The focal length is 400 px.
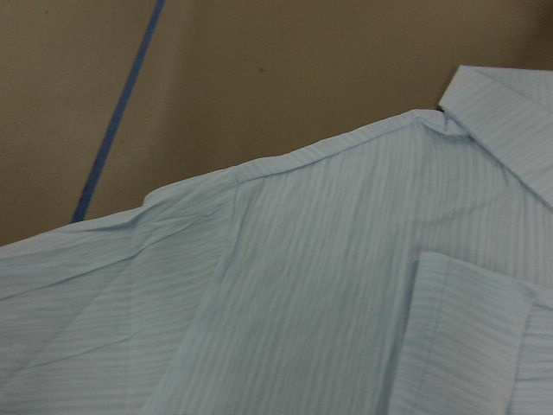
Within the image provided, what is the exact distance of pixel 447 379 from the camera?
217mm

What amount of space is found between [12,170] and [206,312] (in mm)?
221

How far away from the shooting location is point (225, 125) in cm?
31.8

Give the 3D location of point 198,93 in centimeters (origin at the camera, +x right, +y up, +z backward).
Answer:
(-6.7, 9.5, -33.6)

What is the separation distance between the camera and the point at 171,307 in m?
0.264

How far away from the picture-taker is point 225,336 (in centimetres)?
25.0

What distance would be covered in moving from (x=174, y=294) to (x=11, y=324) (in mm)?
123

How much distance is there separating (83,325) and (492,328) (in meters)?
0.256

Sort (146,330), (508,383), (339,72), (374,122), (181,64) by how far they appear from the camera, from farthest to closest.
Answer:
(181,64) > (339,72) > (374,122) > (146,330) > (508,383)

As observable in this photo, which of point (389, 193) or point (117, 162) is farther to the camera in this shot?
point (117, 162)

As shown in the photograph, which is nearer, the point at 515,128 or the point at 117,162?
the point at 515,128

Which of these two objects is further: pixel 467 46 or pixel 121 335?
pixel 467 46

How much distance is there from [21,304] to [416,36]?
36.0 cm

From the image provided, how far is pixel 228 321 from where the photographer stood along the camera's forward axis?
9.97 inches

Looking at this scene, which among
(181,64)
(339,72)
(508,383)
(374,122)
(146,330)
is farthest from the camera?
(181,64)

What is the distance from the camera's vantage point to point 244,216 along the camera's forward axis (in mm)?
280

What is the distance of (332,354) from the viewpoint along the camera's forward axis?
9.23 inches

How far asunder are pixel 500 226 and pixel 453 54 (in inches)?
5.54

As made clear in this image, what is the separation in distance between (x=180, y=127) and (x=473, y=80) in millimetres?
224

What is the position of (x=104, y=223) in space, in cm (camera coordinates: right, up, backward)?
(-12.8, -1.3, -29.7)

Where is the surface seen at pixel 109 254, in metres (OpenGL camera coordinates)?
(-0.121, -0.035, -0.287)

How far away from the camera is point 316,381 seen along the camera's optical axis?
23.0 cm

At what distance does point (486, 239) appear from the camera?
0.245 meters
